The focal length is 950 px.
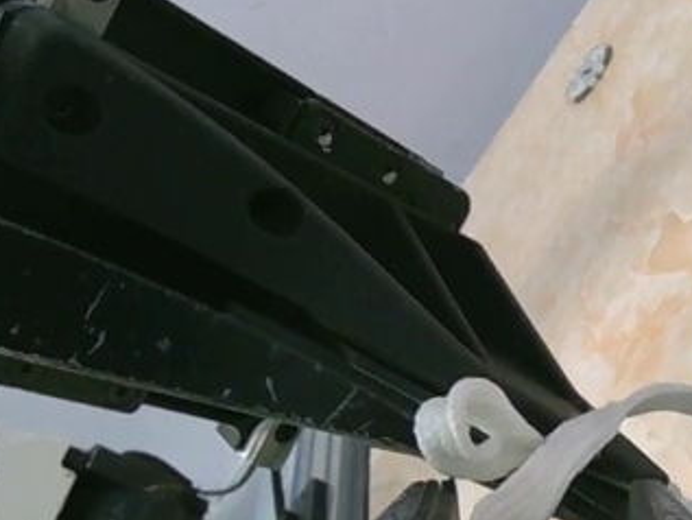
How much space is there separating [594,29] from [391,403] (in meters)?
0.495

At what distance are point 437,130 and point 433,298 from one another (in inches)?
22.96

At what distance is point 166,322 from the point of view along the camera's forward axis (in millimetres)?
160

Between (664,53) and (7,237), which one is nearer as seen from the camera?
(7,237)

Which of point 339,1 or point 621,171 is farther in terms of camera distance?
point 339,1

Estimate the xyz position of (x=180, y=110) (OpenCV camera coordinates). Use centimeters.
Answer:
(-2.3, -2.2, 15.1)

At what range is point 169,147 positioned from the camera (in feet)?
0.497

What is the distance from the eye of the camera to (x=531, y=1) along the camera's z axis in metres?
0.704

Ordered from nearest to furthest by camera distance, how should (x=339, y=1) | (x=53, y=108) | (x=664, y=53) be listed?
(x=53, y=108)
(x=664, y=53)
(x=339, y=1)

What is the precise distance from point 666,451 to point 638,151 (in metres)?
0.188

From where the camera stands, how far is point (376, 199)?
0.197 m

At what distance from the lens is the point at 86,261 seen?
154 millimetres

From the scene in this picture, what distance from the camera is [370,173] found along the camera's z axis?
200mm

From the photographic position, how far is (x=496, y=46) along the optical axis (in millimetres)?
721

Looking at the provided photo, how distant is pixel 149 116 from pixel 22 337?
3.9cm

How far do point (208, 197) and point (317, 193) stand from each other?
0.038 meters

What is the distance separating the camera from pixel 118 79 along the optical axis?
14.9 cm

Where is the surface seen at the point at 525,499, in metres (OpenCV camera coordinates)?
(0.026, 0.035, 0.133)

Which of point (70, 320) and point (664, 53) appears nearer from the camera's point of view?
point (70, 320)

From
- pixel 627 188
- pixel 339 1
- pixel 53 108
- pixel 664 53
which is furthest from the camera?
pixel 339 1

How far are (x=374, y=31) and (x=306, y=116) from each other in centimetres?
55.5

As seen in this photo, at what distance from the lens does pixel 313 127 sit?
191mm

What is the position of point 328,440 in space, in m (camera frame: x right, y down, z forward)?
(-0.011, 0.127, 0.678)
